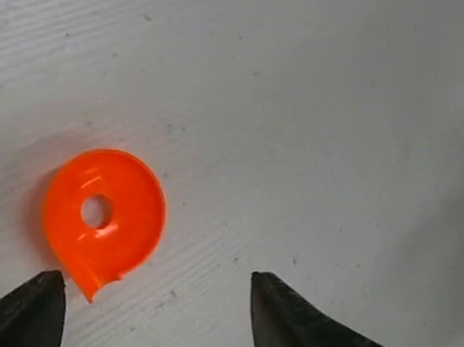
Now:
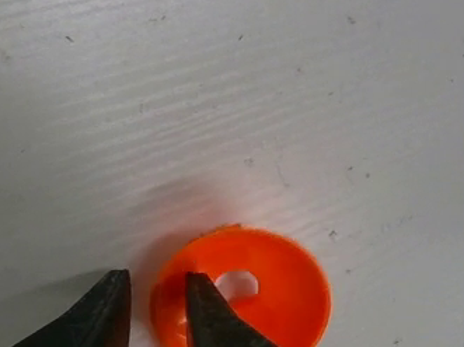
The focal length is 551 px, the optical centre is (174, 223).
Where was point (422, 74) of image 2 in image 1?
[211, 54]
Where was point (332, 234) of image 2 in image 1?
[166, 175]
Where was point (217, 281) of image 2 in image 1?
[82, 218]
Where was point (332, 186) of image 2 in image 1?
[159, 139]
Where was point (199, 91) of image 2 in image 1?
[43, 75]
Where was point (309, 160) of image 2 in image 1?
[136, 120]
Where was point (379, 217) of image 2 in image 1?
[200, 161]
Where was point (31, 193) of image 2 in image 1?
out of view
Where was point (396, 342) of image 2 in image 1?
[236, 259]
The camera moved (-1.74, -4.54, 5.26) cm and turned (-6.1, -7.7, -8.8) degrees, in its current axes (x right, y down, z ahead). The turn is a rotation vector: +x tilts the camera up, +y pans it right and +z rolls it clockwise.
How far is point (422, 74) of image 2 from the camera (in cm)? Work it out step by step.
Same point in image 1: (211, 54)
Lens distortion: small
Without the rotation = (211, 54) rotated by (6.1, 7.7, 8.8) degrees = (321, -3)
Parallax in x = 321 - 422 = -101 px
Pixels from centre = 321 - 174 = 147 px
Depth = (focal length * move right - pixels from centre * move ahead) / parallax = (551 * (-1.74) - 147 * 5.26) / (-101) = (-958.74 - 773.22) / (-101) = -1731.96 / (-101) = 17.1 cm
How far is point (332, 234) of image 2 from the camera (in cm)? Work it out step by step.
Same point in image 1: (166, 175)
Lens distortion: small
Without the rotation = (166, 175) rotated by (6.1, 7.7, 8.8) degrees = (253, 120)
Parallax in y = 120 - 234 = -114 px
Pixels from centre = 120 - 223 = -103 px
Depth = (focal length * move down - pixels from centre * move ahead) / parallax = (551 * (-4.54) - (-103) * 5.26) / (-114) = (-2501.54 - (-541.78)) / (-114) = -1959.76 / (-114) = 17.2 cm
